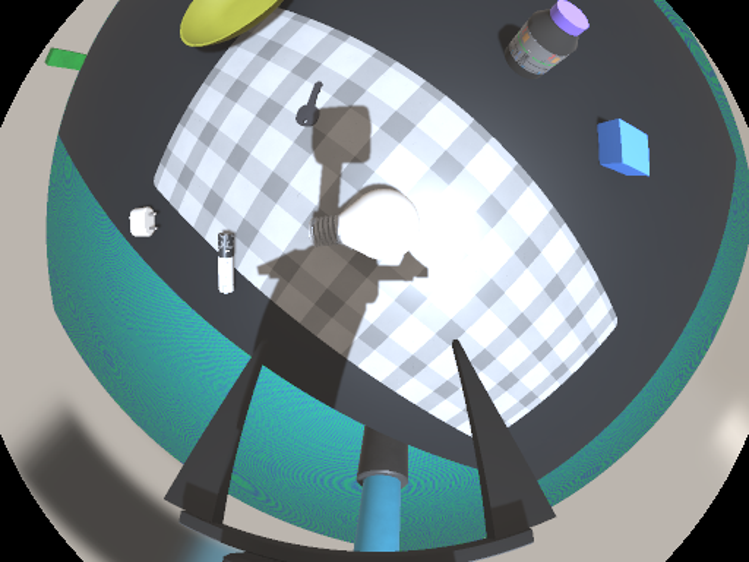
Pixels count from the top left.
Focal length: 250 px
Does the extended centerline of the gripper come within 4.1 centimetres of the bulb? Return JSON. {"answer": true}
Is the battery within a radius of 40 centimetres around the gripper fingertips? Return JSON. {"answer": true}
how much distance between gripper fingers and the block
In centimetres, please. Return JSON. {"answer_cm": 30.5}
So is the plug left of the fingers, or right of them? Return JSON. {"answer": "left"}
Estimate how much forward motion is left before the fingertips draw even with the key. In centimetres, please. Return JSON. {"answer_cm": 17.4}
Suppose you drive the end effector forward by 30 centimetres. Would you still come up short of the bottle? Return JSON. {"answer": false}
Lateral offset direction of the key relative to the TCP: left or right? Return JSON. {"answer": "left"}
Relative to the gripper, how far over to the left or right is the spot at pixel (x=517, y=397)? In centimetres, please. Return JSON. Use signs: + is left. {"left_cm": -20.1}
